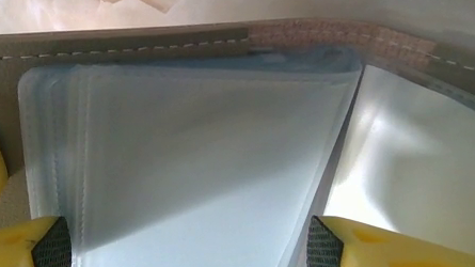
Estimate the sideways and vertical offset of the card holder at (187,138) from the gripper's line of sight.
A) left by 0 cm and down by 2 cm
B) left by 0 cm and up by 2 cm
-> B
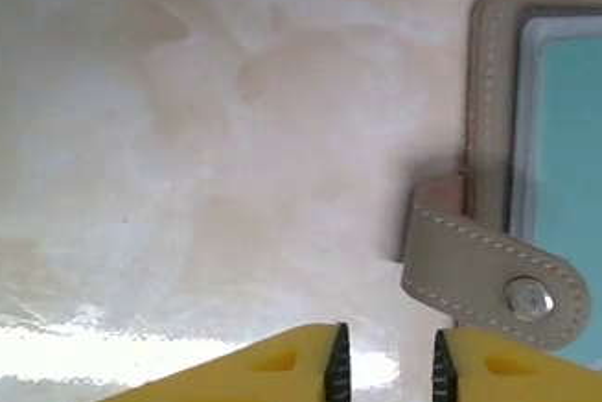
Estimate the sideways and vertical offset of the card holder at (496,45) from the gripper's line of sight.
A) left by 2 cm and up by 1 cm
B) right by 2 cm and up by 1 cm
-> B
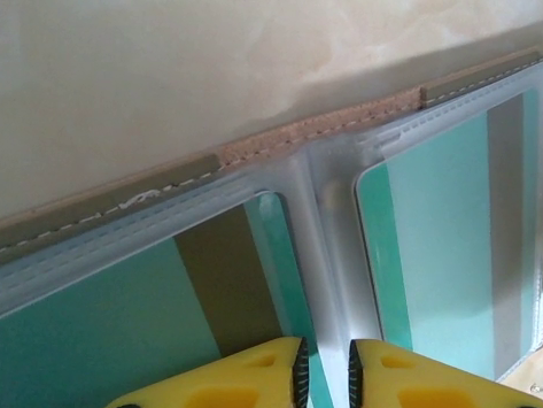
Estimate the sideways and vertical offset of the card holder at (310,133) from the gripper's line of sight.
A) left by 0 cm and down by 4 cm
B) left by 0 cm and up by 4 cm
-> B
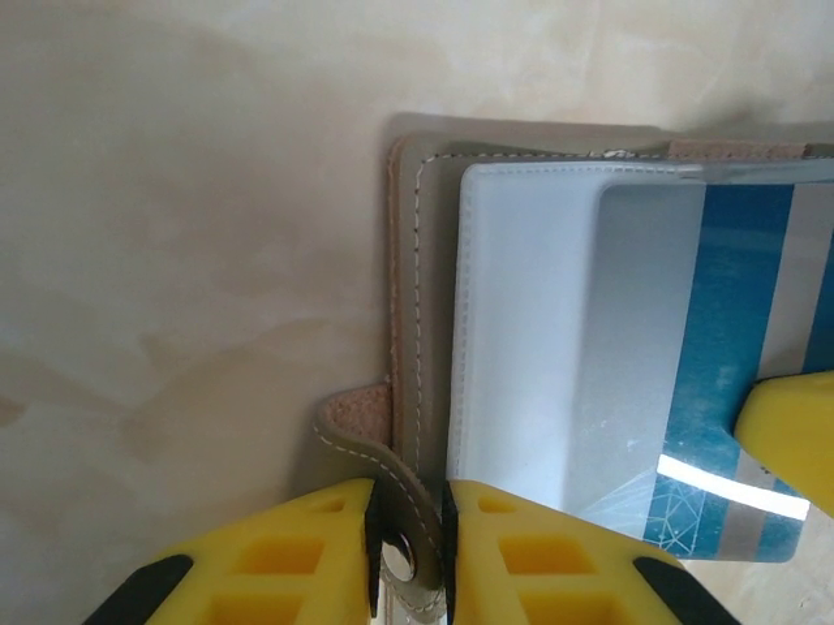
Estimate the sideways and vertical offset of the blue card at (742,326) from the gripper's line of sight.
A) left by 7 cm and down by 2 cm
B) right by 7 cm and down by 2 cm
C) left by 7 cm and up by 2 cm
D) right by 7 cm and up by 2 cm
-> D
